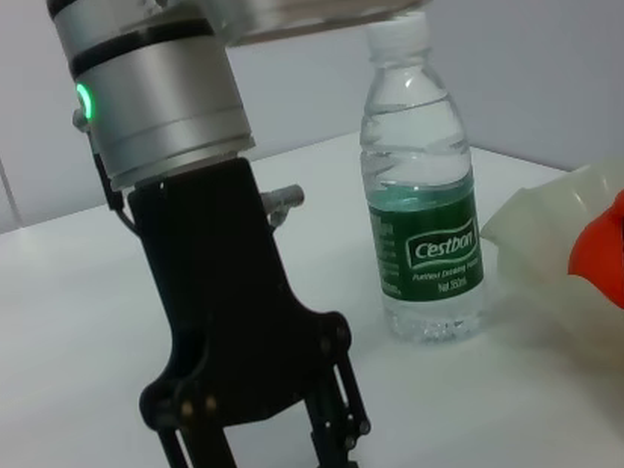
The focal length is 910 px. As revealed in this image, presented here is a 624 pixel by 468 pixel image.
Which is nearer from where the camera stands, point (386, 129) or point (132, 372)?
point (386, 129)

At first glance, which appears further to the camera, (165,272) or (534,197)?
(534,197)

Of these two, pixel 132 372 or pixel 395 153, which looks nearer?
pixel 395 153

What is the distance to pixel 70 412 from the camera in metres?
0.519

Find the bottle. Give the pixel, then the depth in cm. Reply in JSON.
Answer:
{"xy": [422, 224], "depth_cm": 48.4}

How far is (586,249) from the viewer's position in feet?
1.580

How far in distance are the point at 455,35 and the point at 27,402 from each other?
0.517 meters

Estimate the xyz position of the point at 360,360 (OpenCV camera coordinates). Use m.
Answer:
(0.027, 0.072, 0.516)

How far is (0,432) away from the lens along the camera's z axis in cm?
51.2

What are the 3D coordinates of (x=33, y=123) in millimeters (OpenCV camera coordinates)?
(-267, -106, 890)

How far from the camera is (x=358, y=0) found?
0.290 m

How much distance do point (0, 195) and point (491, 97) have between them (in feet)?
1.563

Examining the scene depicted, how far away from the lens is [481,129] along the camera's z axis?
86.2 cm

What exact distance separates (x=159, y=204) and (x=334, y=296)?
0.998 feet

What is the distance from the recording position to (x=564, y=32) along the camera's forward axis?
71.2 centimetres

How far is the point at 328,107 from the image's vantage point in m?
1.003

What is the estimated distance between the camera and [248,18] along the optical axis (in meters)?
0.275

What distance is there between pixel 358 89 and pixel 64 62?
12.34 inches
